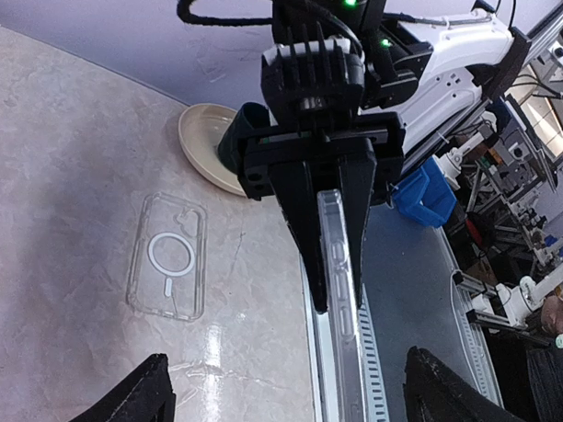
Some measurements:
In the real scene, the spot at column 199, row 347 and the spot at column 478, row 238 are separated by 3186 mm, point to point.
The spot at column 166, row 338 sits 285 mm from the camera.
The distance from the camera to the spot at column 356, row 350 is 109 mm.
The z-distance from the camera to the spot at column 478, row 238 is 2769 mm.
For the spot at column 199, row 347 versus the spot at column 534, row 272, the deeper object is the spot at column 534, row 272.
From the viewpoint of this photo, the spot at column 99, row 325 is 252 mm away.
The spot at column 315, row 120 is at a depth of 135 mm.
